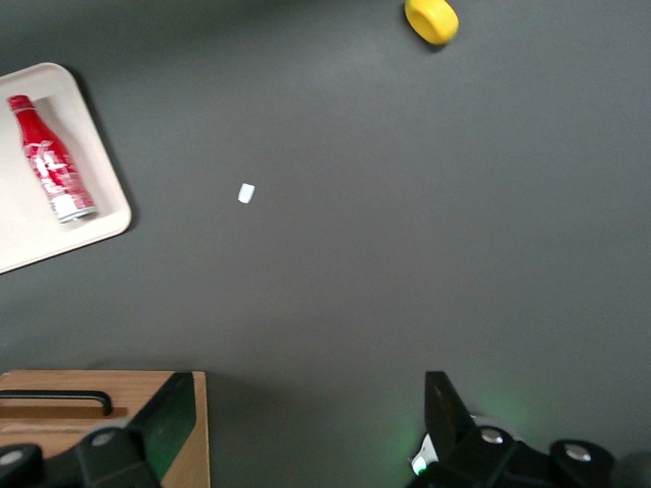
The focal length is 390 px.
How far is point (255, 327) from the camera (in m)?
0.662
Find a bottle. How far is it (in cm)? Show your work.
Position in the image: (48, 157)
Endpoints: (17, 94), (79, 218)
Apparent span = sqrt((79 - 17)^2 + (218 - 94)^2) = 139 px
Physical span: about 19.5 cm
Distance from the camera = focal length * physical span / apparent span = 390 * 19.5 / 139 = 54.7 cm
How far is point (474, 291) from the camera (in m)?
0.662
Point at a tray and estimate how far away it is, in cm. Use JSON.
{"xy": [33, 236], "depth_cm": 62.1}
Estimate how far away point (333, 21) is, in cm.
57.9
